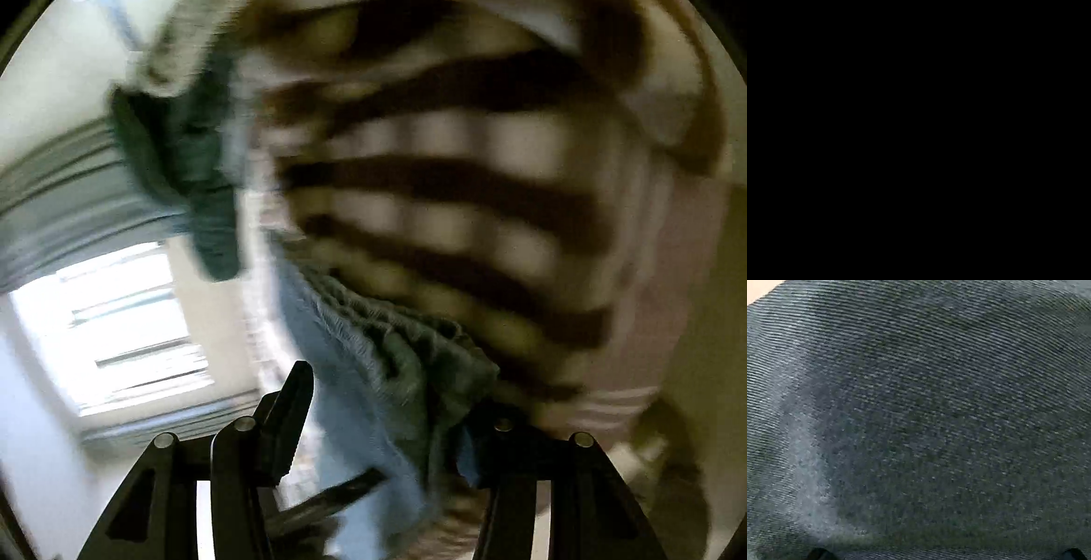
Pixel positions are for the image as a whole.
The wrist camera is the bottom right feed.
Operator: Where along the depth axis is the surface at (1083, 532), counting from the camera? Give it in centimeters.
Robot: Maybe 8.7 centimeters.
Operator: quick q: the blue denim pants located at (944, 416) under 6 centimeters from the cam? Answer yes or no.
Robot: no
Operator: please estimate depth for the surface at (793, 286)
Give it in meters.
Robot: Maybe 0.092 meters.
